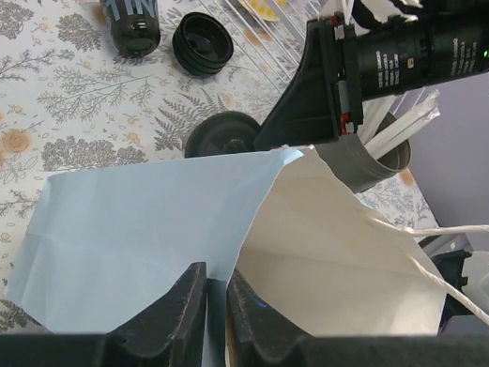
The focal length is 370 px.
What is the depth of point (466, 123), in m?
0.70
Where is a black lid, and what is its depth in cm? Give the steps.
Position in the image: (203, 46)
Endpoints: (178, 25), (224, 64)
Size in pixels = √((224 − 178)² + (64 − 25)²) = 60 px
Real size ≈ 8.5 cm
Distance from the camera = focal length × real size / size in pixels = 370 × 8.5 / 60 = 52.4 cm
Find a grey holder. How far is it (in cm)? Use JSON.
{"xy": [347, 157], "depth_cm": 48.1}
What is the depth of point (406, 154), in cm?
51.0
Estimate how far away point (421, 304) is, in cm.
26.9
